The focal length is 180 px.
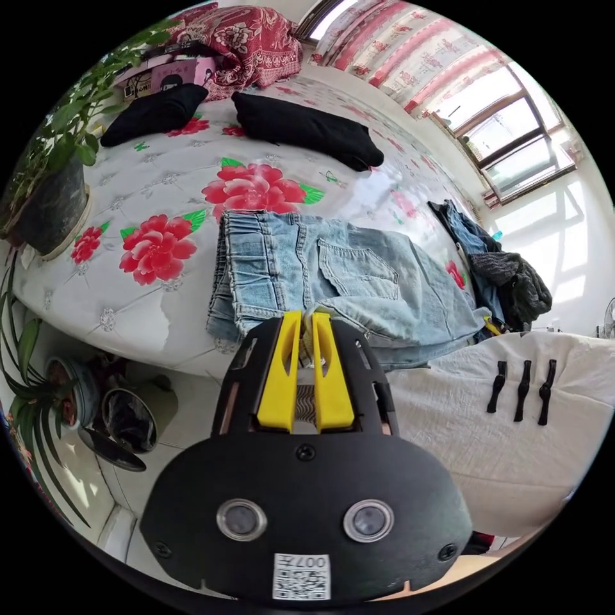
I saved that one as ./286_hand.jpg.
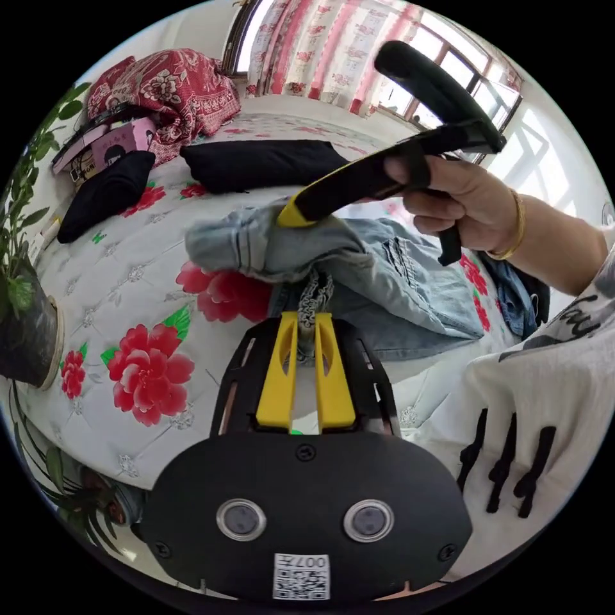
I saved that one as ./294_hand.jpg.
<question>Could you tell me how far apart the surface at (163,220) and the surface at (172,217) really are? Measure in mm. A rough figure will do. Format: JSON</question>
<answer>{"result_mm": 21}</answer>
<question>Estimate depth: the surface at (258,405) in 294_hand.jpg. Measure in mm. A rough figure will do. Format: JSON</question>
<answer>{"result_mm": 65}</answer>
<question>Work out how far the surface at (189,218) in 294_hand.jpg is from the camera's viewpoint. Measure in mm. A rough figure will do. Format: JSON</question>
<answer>{"result_mm": 259}</answer>
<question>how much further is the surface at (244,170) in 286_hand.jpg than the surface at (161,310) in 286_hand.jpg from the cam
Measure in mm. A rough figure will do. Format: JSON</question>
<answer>{"result_mm": 94}</answer>
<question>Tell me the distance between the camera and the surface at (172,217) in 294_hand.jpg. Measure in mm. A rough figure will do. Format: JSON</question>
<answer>{"result_mm": 252}</answer>
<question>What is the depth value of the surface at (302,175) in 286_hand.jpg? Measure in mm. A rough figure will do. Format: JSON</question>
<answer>{"result_mm": 335}</answer>
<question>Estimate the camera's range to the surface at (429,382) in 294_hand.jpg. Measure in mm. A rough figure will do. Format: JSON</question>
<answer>{"result_mm": 239}</answer>
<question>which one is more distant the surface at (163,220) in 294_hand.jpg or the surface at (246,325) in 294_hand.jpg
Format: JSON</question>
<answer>{"result": "surface at (163,220) in 294_hand.jpg"}</answer>
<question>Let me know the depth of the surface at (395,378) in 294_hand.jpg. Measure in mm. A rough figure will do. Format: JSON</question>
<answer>{"result_mm": 226}</answer>
